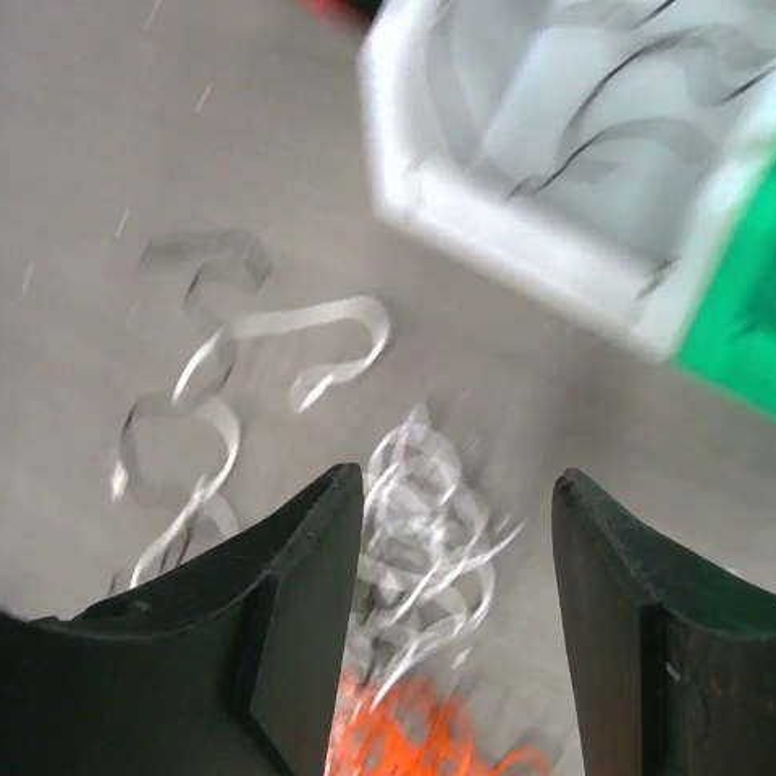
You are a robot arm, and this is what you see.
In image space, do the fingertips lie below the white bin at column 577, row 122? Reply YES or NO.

YES

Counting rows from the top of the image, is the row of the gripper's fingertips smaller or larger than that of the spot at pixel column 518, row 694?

smaller

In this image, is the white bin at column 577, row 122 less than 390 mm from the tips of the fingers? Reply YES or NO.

YES

